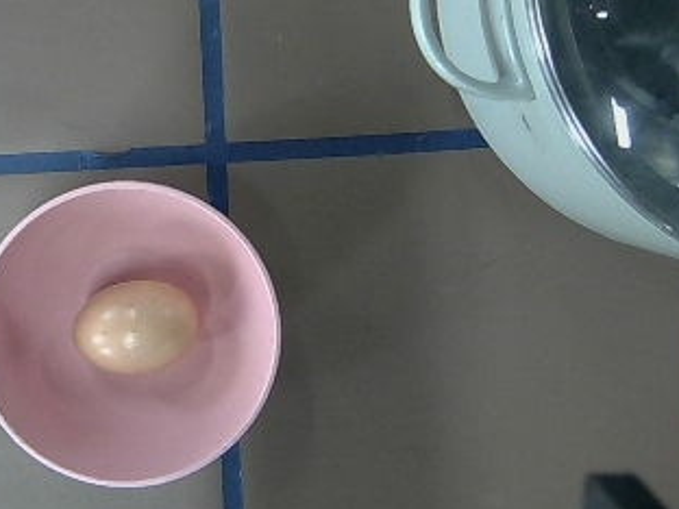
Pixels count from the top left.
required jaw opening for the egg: 6 cm
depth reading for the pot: 41 cm
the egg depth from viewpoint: 47 cm
